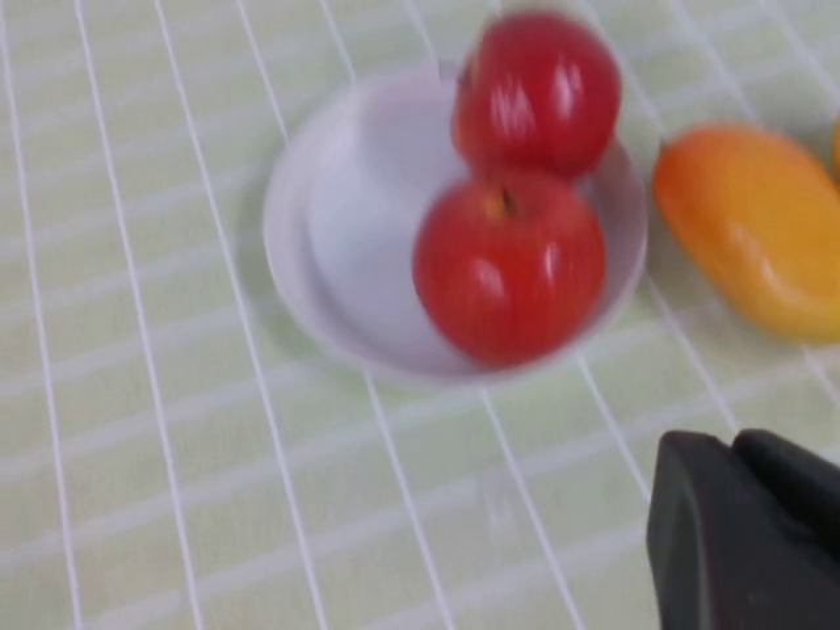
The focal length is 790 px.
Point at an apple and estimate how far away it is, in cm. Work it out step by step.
Position in the image: (508, 259)
Edge pixels: (417, 295), (601, 234)
Apparent size = sqrt((601 - 417)^2 + (295 - 234)^2) = 194 px
Actual size ≈ 8.0 cm
Distance from the camera = focal length * actual size / apparent size = 790 * 8.0 / 194 = 32.6 cm
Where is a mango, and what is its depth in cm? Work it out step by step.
Position in the image: (744, 197)
Edge pixels: (745, 124), (745, 318)
Apparent size = 318 - 124 = 194 px
Actual size ≈ 9.0 cm
Distance from the camera = focal length * actual size / apparent size = 790 * 9.0 / 194 = 36.6 cm
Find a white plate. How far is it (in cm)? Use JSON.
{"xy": [357, 177], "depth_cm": 42.1}
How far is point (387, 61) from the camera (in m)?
0.461
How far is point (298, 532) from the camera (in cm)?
33.8
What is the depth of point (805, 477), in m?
0.095
